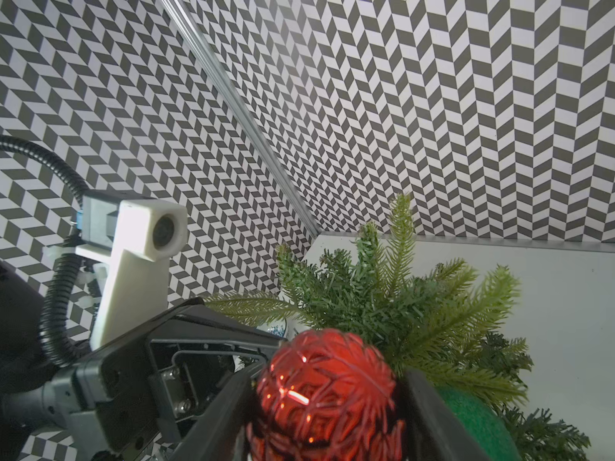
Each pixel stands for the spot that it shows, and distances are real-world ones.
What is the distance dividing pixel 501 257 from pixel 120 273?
24.91 inches

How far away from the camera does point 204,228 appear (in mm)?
685

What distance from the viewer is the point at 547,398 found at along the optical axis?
0.36 m

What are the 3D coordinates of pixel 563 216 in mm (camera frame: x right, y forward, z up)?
(430, 442, 23)

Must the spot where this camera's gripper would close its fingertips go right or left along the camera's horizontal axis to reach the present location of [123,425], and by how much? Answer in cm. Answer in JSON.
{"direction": "left", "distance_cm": 10.2}

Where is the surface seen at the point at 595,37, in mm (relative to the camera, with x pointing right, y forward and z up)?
(322, 299, 203)

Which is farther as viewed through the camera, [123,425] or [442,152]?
[442,152]

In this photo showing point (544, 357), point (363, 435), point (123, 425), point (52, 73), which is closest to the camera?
point (363, 435)

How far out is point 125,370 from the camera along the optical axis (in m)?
0.13

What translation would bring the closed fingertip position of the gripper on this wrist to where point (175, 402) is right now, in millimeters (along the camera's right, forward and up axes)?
(-79, 51, -39)

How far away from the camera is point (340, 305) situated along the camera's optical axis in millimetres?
192

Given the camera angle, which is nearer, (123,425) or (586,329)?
(123,425)

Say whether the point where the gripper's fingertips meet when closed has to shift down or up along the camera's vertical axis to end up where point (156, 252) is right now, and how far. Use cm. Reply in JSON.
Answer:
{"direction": "up", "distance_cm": 4.1}

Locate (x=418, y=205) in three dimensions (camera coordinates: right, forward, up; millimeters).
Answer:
(256, 601, 53)

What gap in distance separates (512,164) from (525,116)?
7.7 centimetres

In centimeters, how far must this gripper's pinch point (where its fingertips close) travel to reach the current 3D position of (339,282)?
11.7

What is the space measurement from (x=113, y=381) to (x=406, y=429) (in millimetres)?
142

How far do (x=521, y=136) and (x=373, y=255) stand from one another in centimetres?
39.1

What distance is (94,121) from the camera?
0.51 meters

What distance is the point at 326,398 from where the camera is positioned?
68 mm

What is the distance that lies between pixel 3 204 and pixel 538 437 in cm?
76.3

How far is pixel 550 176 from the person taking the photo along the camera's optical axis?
0.41m

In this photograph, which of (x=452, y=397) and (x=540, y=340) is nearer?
(x=452, y=397)

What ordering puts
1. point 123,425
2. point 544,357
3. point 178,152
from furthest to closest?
point 178,152 → point 544,357 → point 123,425

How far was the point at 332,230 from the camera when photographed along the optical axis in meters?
0.86

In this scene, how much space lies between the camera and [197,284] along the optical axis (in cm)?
67.7

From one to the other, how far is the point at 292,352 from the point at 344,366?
16mm
